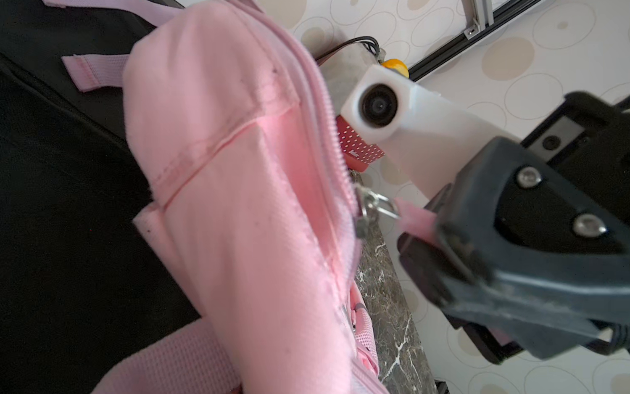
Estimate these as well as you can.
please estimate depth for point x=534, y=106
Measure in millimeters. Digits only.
710
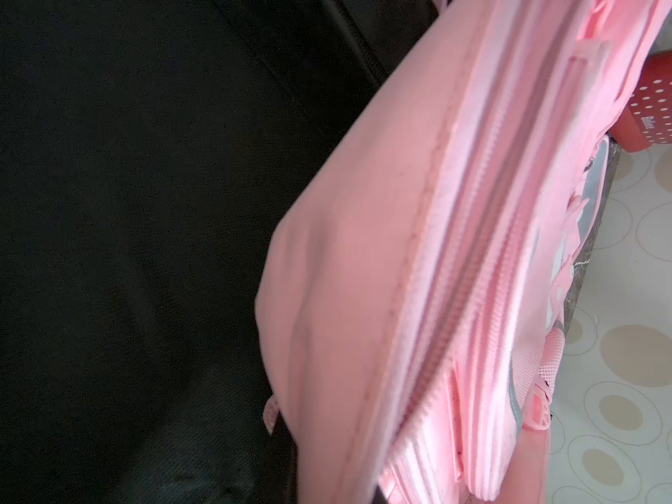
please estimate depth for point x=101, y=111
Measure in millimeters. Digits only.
77
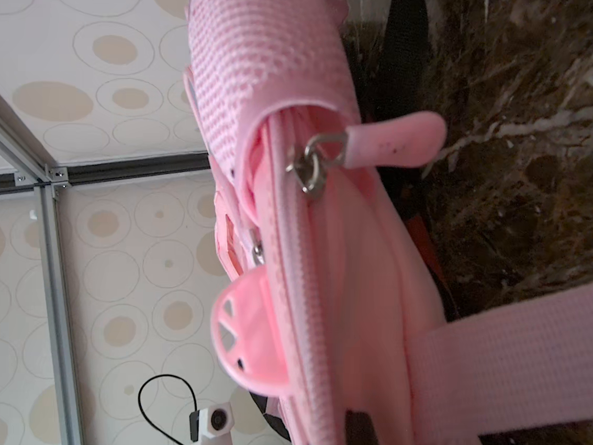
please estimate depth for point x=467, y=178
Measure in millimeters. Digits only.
196
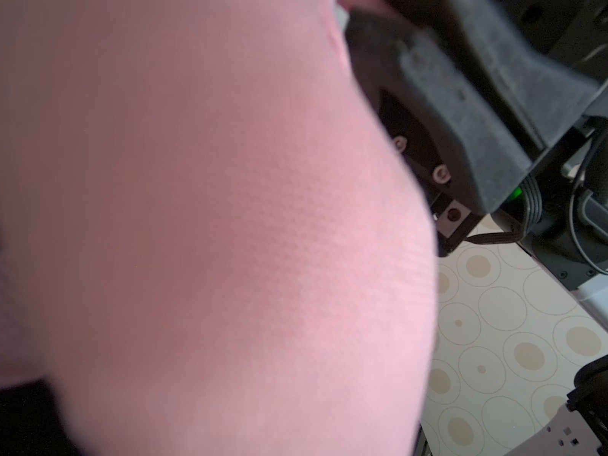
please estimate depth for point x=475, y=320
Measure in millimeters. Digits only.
672
